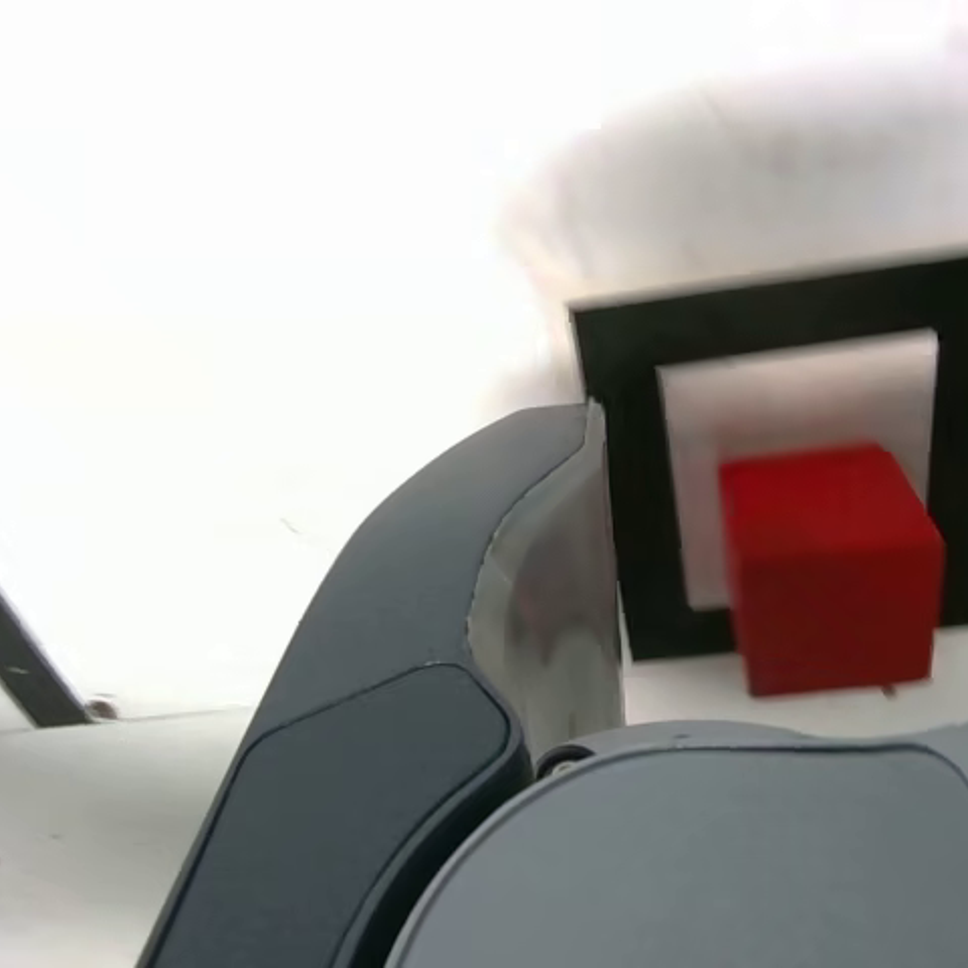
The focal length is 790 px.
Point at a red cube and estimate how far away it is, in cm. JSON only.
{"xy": [827, 567], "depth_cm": 15.8}
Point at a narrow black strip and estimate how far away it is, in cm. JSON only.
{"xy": [1, 646], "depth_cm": 22.5}
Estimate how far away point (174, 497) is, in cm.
19.8
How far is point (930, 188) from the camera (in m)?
0.156
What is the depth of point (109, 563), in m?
0.209
